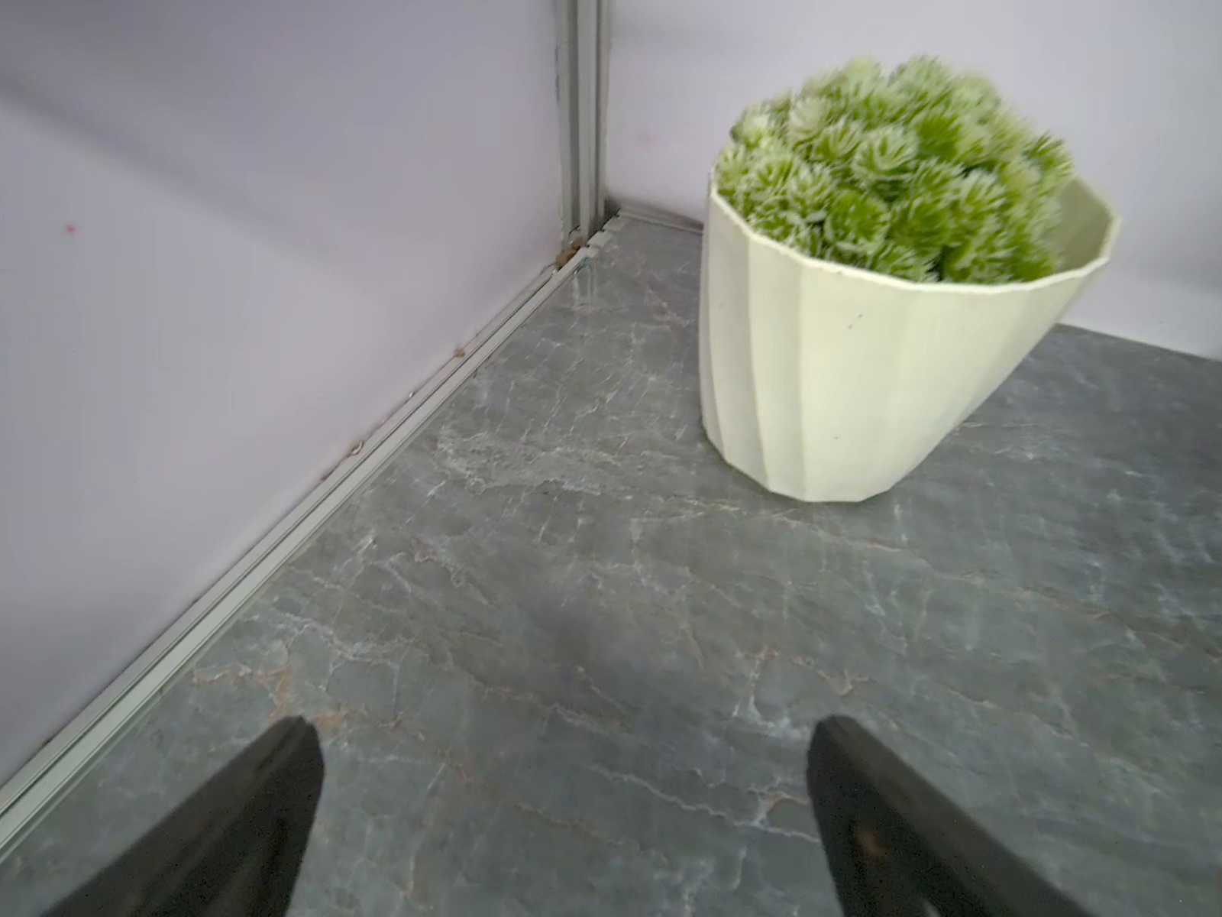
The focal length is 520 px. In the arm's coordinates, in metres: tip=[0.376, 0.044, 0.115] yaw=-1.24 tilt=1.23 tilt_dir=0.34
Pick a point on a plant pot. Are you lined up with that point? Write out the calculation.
Plant pot: pixel (851, 361)
Going straight down, the gripper lands at: (564, 847)
Error right in the image ≈ 0.102 m
Error up in the image ≈ 0.114 m
Image right, in the arm's axes = (cos(yaw), sin(yaw)) = (cos(-1.24), sin(-1.24)) = (0.325, -0.946)
Image up, in the arm's axes = (-sin(yaw), cos(yaw)) = (0.946, 0.325)
Move = error right · image right + error up · image up = 0.102 · (0.325, -0.946) + 0.114 · (0.946, 0.325) = (0.141, -0.059) m
New position = tip + move = (0.376, 0.044) + (0.141, -0.059) = (0.517, -0.015) m
Length of the move = √(0.141² + (-0.059)²) = 0.153 m
Lined up (within 0.02 m)? 0.153 ≥ 0.02, so no
